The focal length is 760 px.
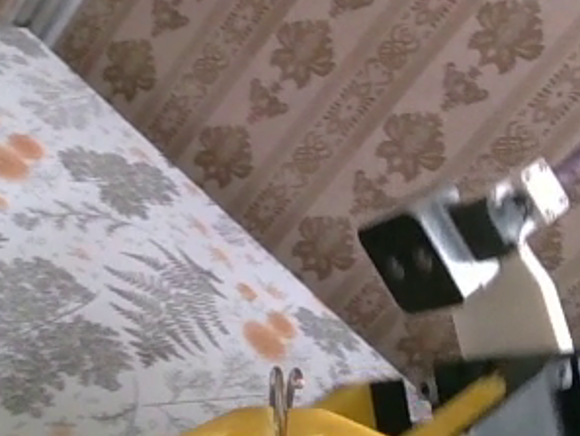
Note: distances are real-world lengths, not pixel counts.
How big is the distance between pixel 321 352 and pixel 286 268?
109 millimetres

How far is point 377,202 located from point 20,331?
41.2 centimetres

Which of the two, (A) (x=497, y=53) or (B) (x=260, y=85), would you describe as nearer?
(A) (x=497, y=53)

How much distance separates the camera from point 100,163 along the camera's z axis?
25.50 inches

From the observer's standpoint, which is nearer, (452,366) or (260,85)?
(452,366)

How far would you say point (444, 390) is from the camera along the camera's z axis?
11.04 inches

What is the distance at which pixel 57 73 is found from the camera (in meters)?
0.734

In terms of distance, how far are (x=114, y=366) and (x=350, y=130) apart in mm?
377

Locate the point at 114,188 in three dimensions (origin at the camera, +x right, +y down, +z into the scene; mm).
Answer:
(-147, -25, 630)

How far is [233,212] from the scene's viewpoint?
0.807m

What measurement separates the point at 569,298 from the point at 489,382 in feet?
1.708

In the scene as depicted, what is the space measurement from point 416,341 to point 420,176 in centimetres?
16.3

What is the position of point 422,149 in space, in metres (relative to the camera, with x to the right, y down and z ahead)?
(0.127, -0.066, 0.732)

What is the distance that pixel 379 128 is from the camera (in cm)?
74.1

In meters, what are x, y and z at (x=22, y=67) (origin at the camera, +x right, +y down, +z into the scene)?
(-0.248, -0.140, 0.690)

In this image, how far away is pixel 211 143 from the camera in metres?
0.800

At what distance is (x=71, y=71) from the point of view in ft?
2.495

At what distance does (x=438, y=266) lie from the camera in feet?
0.891

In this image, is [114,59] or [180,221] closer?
[180,221]

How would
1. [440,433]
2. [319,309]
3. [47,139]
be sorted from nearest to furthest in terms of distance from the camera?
[440,433]
[47,139]
[319,309]

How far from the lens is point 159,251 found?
1.973 ft

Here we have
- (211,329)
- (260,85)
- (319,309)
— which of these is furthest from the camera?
(260,85)

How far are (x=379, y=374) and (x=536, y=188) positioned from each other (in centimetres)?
44.2
